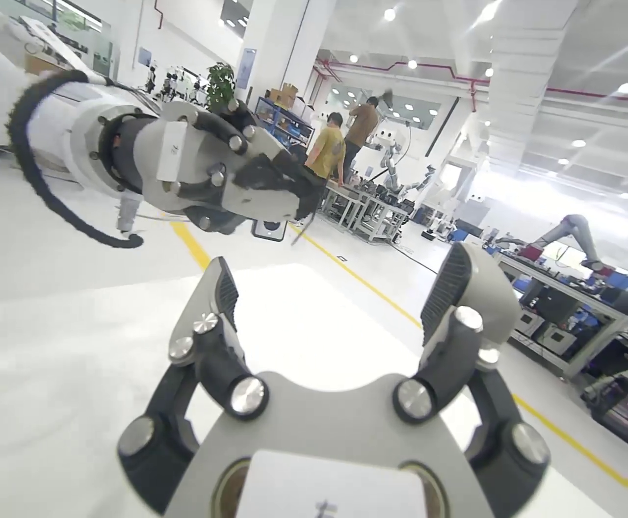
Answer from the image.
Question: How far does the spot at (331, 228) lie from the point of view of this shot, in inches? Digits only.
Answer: 155.1

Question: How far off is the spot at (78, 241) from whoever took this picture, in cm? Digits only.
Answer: 119.9

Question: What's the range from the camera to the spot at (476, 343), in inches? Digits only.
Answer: 2.5

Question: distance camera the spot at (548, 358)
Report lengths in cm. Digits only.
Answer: 236.8

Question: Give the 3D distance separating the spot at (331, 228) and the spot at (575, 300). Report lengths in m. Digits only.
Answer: 3.244

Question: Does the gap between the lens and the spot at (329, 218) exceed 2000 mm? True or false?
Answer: true

